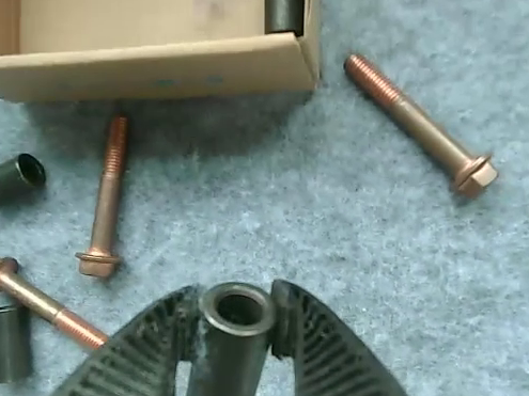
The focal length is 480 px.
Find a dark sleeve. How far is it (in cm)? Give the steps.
Position in the image: (228, 368)
Edge pixels: (193, 351), (266, 359)
Span in the image = sqrt((266 - 193)^2 + (359 - 351)^2) = 73 px
True span ≈ 1.7 cm
Depth = focal length * true span / span in the image = 480 * 1.7 / 73 = 11.2 cm
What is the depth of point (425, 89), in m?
0.194
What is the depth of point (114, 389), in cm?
8.7
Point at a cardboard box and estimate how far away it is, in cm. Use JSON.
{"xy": [125, 67], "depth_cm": 17.9}
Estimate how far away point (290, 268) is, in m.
0.206
